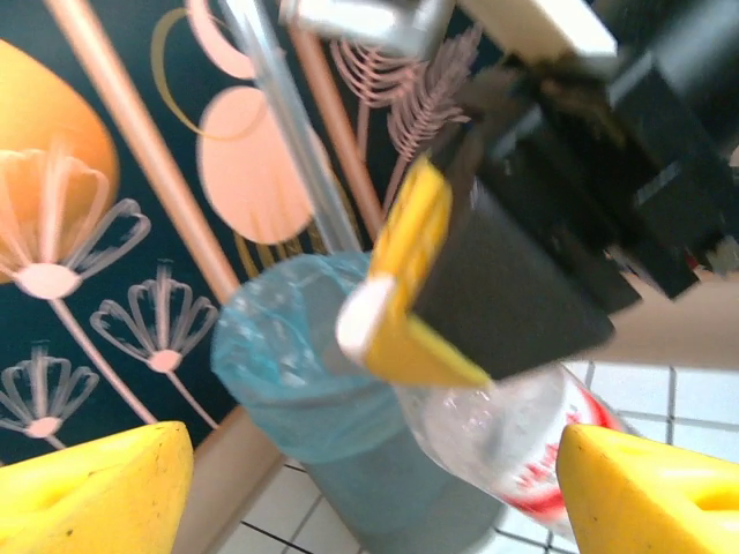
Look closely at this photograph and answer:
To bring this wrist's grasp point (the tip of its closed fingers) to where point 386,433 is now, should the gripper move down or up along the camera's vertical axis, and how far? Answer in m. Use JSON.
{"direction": "down", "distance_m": 0.090}

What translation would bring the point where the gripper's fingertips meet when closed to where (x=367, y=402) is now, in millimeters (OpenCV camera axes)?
(-1, 61, 260)

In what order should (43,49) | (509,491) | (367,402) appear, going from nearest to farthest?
(509,491) < (367,402) < (43,49)

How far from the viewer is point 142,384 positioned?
0.582 metres

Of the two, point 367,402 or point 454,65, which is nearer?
point 367,402

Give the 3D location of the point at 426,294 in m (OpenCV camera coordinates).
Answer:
(0.015, 0.004, 0.115)

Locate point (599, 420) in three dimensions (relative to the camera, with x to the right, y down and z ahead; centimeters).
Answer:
(9.0, 5.4, 17.4)

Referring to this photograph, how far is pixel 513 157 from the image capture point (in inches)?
4.09

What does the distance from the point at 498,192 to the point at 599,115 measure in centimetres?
2.6

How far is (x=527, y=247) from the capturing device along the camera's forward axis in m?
0.108

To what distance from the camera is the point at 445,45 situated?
1.991 ft

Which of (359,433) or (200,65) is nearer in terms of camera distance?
(359,433)

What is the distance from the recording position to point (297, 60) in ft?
2.390

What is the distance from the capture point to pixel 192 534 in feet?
2.059

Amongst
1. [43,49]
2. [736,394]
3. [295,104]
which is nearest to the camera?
[43,49]

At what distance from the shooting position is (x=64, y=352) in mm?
512

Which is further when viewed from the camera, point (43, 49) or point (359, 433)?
point (43, 49)

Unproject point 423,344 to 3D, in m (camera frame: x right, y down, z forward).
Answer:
(0.015, 0.017, 0.122)

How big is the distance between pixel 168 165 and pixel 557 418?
1.977ft

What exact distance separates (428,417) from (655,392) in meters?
0.552

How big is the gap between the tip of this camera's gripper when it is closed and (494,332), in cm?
4.6

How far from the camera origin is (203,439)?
649 millimetres

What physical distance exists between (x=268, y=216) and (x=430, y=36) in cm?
67.6

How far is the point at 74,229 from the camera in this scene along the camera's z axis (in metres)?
0.524

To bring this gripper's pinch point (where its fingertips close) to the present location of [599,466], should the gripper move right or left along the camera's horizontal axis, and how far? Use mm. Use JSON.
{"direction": "right", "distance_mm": 39}

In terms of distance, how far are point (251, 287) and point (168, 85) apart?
0.316m

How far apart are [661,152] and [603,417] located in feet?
0.400
